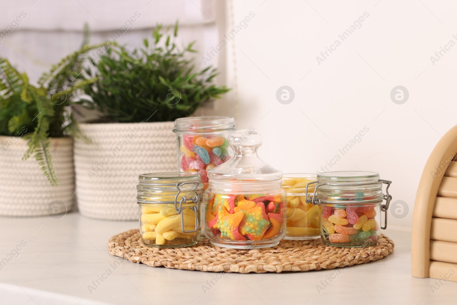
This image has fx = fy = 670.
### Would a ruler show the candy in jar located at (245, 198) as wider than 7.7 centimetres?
Yes

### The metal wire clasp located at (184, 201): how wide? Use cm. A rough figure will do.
3 centimetres or so.

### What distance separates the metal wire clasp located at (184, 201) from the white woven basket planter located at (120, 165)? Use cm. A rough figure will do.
Around 28 centimetres, point to point.

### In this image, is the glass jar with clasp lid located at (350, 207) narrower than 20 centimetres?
Yes

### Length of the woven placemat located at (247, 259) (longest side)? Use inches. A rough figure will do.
13 inches, roughly.

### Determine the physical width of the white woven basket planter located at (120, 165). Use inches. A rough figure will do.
Somewhere near 8 inches.

